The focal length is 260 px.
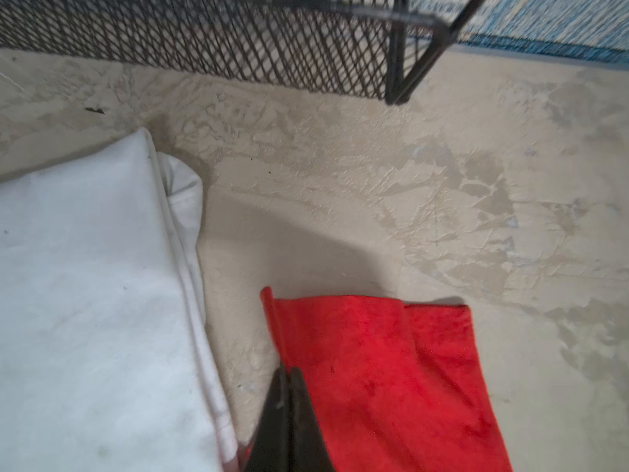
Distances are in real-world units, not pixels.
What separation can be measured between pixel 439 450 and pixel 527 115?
0.233 metres

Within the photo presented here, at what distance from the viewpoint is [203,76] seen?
193 millimetres

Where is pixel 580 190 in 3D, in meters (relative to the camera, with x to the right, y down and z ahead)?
(0.195, -0.032, 0.218)

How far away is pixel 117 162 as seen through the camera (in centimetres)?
15.2

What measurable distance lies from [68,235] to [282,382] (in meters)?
0.158

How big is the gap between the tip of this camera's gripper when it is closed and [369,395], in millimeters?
101

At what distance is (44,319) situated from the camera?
0.137m

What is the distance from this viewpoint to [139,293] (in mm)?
147

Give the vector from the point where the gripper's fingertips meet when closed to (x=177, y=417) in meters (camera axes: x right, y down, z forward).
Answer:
(-0.065, 0.045, 0.046)

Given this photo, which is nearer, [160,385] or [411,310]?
[160,385]

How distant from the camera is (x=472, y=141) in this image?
0.698 feet

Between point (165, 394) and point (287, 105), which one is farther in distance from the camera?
point (287, 105)

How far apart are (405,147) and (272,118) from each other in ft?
0.336

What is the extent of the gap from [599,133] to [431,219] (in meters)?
0.150

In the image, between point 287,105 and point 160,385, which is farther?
point 287,105

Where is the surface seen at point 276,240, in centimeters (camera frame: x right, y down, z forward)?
(-2.8, 0.3, 18.5)

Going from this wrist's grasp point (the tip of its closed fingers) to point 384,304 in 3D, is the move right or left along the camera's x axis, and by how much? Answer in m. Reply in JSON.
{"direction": "right", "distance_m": 0.056}

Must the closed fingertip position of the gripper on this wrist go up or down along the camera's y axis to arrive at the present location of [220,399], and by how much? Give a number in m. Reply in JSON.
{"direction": "down", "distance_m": 0.042}

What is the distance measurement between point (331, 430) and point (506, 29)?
0.317 metres

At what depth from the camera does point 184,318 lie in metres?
0.149

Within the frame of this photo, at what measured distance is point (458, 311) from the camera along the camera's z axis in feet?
0.630

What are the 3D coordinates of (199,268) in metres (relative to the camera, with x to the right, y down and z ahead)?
(-0.078, 0.020, 0.170)

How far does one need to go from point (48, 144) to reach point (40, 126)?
16mm

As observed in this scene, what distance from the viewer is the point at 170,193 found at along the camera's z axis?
166mm

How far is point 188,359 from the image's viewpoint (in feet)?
0.480
